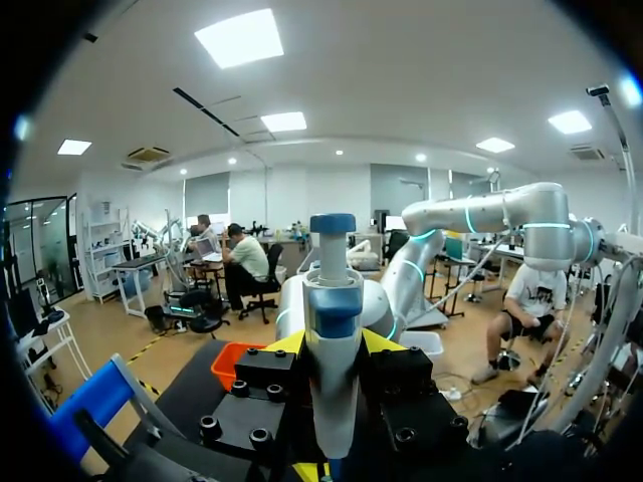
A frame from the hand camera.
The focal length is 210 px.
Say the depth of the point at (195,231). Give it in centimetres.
323.8 centimetres from the camera.
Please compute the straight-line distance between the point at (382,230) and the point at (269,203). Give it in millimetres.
Best guess: 2825 millimetres.
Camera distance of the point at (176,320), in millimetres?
About 2100 millimetres from the camera.
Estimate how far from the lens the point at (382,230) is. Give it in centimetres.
About 501.9 centimetres.
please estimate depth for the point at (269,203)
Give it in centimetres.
Estimated at 502.5 centimetres.
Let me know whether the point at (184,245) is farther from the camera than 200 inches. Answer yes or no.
No.
